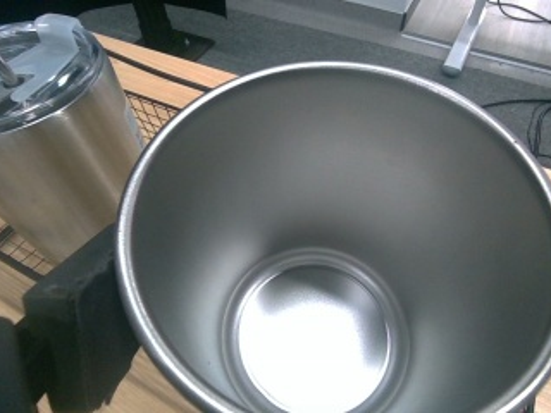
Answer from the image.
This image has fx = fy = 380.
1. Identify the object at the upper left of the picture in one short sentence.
It is a tumbler with a clear lid.
2. Depth of the point at 384,52 from the viewer (cm)?
about 155.1 centimetres
3. i need the depth for the point at 271,303
In cm, please.
about 11.3 centimetres
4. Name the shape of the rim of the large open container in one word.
Round
5. Camera distance of the steel cup located at 346,250 (cm)?
about 11.4 centimetres
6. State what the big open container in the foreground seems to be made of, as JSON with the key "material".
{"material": "metal"}
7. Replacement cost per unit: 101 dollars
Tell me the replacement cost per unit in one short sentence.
The replacement cost is 101 dollars per unit.
